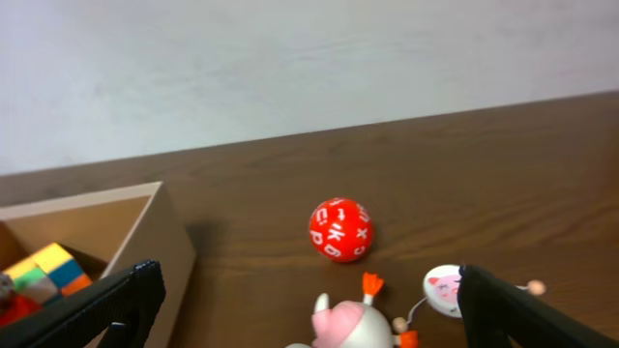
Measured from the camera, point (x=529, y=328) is 7 centimetres away.
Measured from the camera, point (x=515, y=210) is 34 centimetres away.
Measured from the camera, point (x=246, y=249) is 36 centimetres away.
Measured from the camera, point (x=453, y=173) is 42 centimetres away.
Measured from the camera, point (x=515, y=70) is 55 centimetres away.
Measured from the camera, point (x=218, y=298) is 31 centimetres away.
